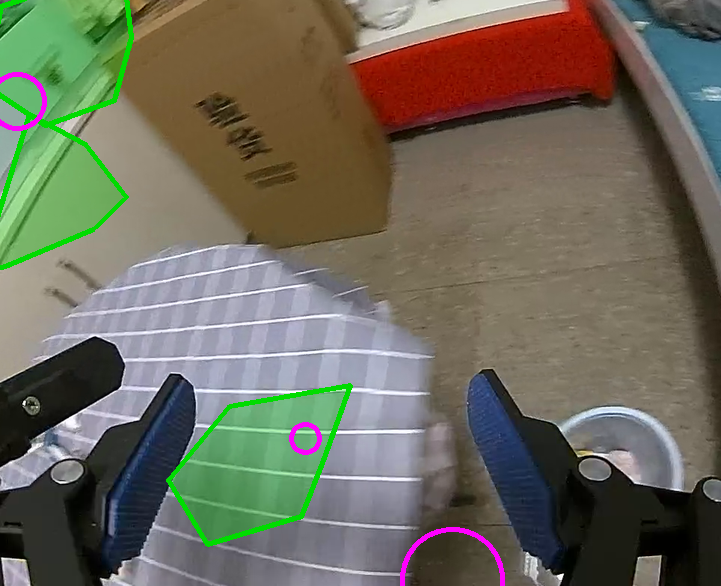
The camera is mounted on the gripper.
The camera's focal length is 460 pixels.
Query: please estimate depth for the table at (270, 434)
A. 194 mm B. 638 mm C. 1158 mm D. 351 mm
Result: D. 351 mm
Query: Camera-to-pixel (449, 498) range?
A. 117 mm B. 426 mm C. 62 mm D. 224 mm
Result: B. 426 mm
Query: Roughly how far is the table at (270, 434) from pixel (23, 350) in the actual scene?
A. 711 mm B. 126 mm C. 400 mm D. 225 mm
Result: A. 711 mm
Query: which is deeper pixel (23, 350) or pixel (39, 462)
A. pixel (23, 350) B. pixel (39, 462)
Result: A. pixel (23, 350)
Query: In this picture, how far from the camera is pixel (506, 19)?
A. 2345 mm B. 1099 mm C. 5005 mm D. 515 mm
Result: B. 1099 mm
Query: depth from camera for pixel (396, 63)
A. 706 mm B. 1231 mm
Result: B. 1231 mm
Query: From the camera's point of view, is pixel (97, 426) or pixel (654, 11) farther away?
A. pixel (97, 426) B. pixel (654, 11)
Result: B. pixel (654, 11)
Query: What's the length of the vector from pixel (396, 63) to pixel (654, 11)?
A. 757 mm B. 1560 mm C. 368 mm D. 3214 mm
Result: A. 757 mm
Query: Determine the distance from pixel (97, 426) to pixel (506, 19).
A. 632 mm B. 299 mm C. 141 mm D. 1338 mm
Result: D. 1338 mm
